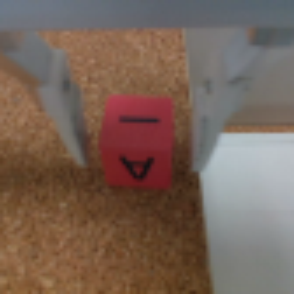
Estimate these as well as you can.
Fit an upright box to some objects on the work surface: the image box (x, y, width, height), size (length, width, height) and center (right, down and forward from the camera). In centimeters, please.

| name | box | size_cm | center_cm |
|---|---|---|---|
| red cube | [98, 94, 77, 95] | [3.5, 3.4, 3.6] | [-0.4, -0.2, 19.3] |

